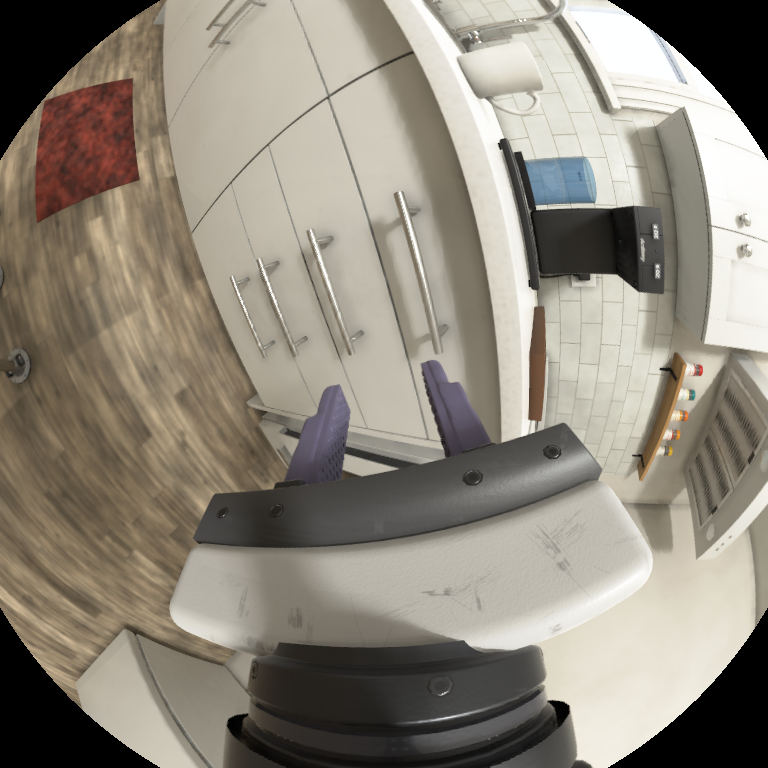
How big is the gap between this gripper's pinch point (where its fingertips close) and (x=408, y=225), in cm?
20.2

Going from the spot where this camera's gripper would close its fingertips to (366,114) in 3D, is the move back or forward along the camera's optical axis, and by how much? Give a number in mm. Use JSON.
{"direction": "forward", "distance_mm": 64}

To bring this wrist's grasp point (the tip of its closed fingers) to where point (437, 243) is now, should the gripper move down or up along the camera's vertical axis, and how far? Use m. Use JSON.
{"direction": "up", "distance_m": 0.172}

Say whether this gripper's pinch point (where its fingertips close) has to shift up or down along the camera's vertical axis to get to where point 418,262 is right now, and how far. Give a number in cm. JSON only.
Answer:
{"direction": "up", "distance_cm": 13.7}

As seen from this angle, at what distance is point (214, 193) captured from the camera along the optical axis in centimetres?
41.7

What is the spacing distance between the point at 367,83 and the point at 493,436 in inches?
21.90

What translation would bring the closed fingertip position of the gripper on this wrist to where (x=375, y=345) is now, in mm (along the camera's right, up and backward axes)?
(-14, 65, -280)

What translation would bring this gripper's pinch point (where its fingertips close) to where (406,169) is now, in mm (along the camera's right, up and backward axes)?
(27, 259, -96)

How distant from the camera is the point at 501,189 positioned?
0.210 meters

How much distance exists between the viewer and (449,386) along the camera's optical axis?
0.115 meters

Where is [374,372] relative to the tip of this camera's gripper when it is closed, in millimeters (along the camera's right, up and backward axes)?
(-17, 23, -316)

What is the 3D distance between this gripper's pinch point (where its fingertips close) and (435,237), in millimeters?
232

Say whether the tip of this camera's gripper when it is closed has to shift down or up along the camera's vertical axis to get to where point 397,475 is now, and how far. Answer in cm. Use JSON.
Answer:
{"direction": "down", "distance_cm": 2.0}

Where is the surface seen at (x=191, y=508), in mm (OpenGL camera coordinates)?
(-683, -442, -706)

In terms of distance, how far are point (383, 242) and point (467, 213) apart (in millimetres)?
120

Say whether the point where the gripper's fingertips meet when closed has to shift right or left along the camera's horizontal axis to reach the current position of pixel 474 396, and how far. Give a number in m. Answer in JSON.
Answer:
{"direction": "right", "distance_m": 0.136}

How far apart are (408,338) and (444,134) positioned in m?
0.286

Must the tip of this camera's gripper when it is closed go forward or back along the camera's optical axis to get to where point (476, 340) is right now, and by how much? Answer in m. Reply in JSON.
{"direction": "forward", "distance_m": 0.183}

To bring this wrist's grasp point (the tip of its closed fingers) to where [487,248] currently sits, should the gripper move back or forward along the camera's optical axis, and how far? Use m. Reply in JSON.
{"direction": "forward", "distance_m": 0.077}

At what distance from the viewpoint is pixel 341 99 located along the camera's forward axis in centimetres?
21.1
